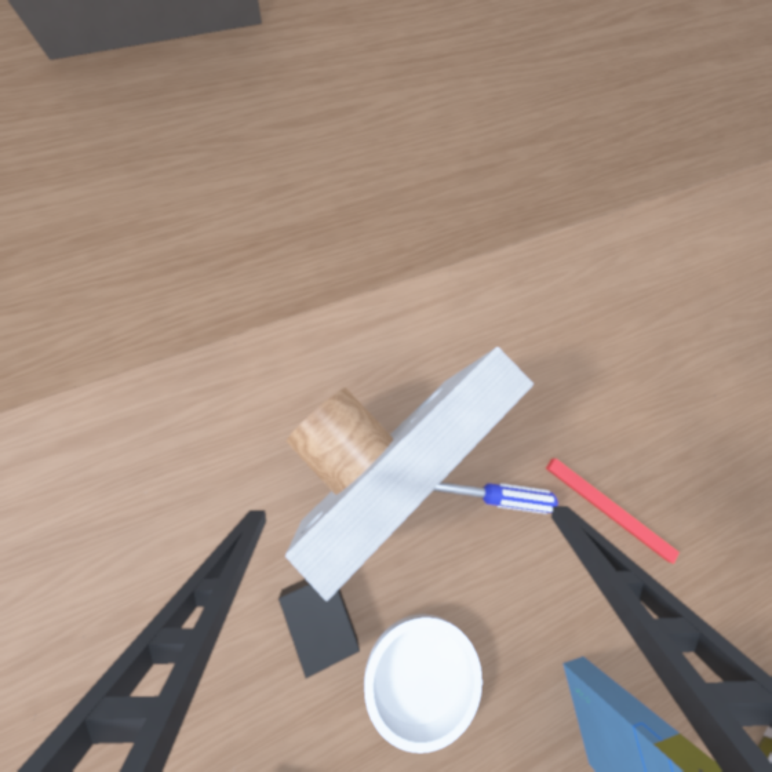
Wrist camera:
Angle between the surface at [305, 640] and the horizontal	0 degrees
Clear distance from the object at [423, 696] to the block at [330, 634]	7 mm
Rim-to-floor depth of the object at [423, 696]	11 mm
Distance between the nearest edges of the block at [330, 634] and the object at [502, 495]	65 mm
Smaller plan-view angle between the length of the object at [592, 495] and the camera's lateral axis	37 degrees
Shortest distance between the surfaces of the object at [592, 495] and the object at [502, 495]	12 mm
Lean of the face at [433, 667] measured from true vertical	90 degrees
